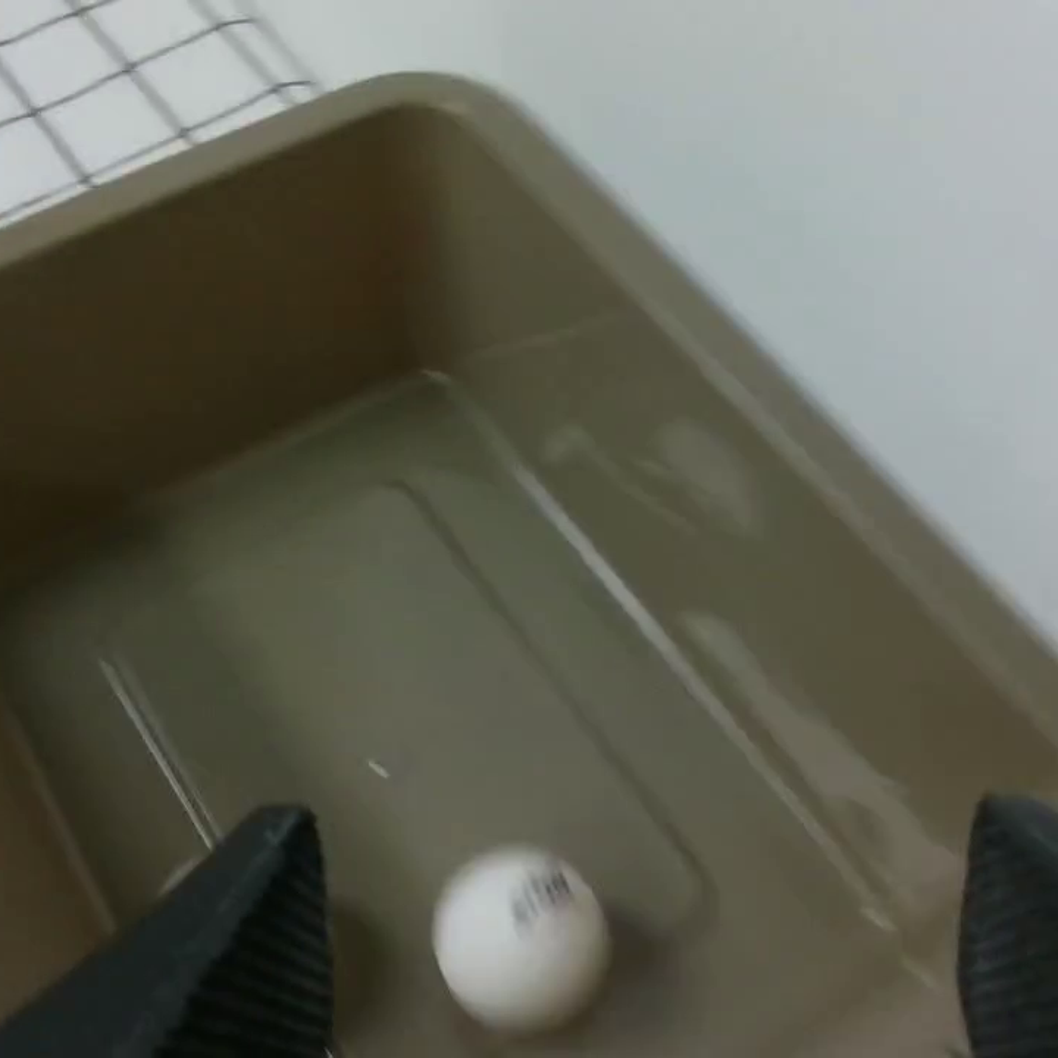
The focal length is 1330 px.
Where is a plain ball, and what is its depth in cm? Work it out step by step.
Location: (519, 923)
Opposite edges: (444, 978), (597, 901)
Span in the image = √((597 − 444)² + (978 − 901)²) = 171 px
Actual span ≈ 3.9 cm
Distance = focal length × actual span ÷ span in the image = 1330 × 3.9 ÷ 171 = 30.3 cm
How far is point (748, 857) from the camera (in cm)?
33.4
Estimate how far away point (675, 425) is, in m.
0.311
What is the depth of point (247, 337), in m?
0.362
